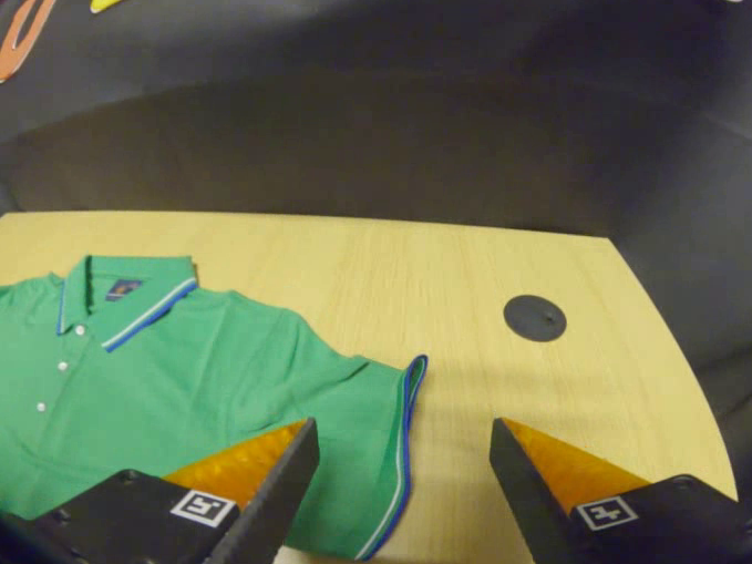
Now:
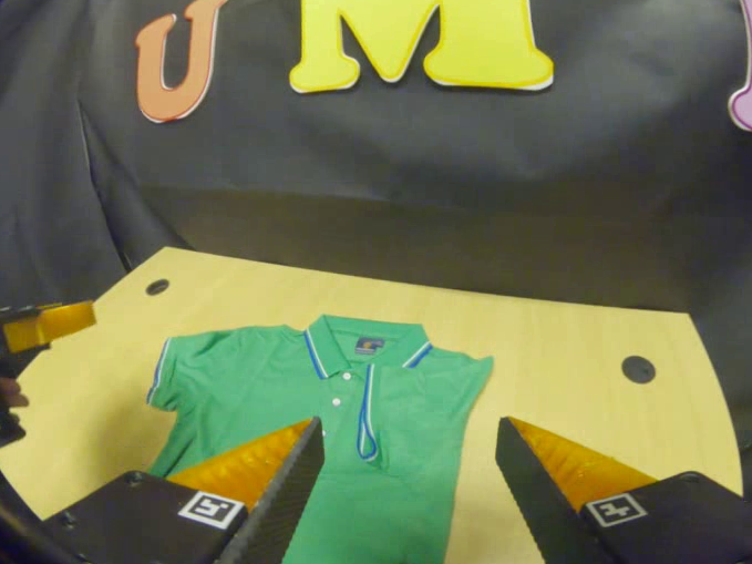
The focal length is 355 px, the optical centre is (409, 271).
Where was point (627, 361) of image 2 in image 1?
[514, 304]
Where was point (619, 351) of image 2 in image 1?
[501, 289]
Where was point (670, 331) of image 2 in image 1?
[584, 262]
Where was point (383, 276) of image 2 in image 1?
[172, 208]
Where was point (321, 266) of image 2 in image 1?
[115, 207]
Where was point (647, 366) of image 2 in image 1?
[550, 311]
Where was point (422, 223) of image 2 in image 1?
[189, 119]
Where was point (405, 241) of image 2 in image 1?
[179, 150]
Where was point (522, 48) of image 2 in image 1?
out of view
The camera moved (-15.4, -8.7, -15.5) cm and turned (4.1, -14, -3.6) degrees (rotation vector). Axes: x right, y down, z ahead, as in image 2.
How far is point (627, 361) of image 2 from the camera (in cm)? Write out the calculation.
In image 1: (514, 304)
Lens distortion: too large to triangulate
Depth by eye ≈ 41.3 cm
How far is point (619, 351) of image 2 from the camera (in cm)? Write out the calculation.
In image 1: (501, 289)
Lens distortion: too large to triangulate
Depth by eye ≈ 43.3 cm
